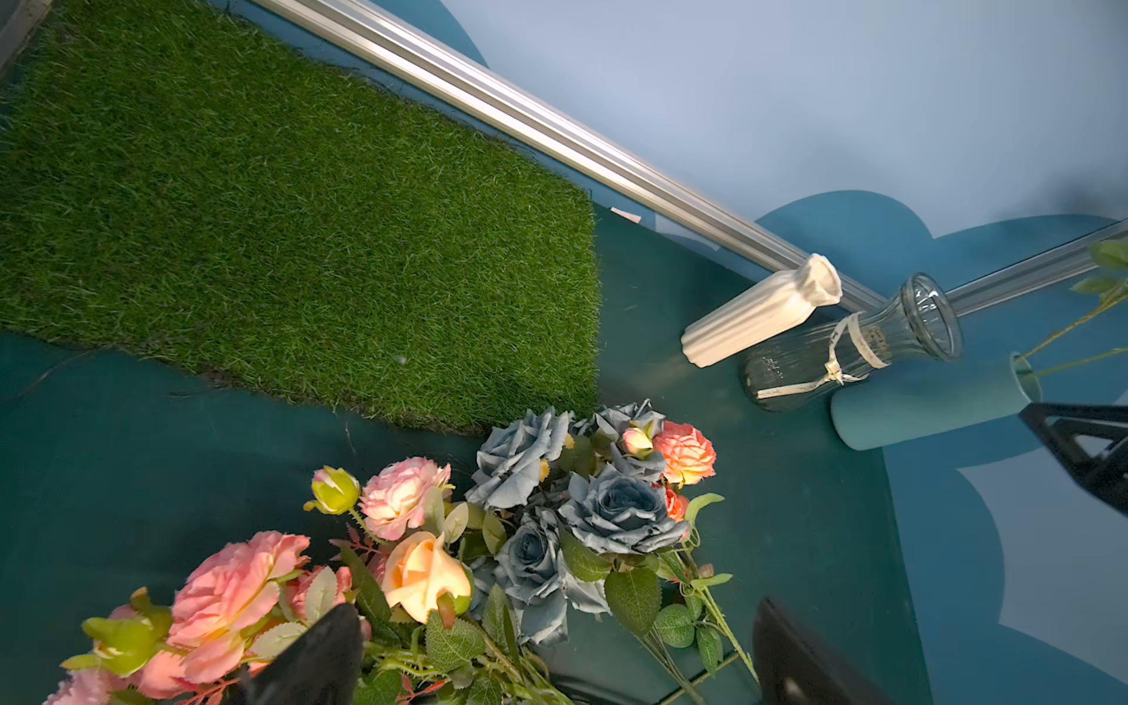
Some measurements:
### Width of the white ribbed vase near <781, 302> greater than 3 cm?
Yes.

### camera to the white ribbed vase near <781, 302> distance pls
I'd estimate 41.3 cm.

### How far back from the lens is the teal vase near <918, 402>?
It's about 54.4 cm away.

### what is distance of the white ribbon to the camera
45.8 cm from the camera.

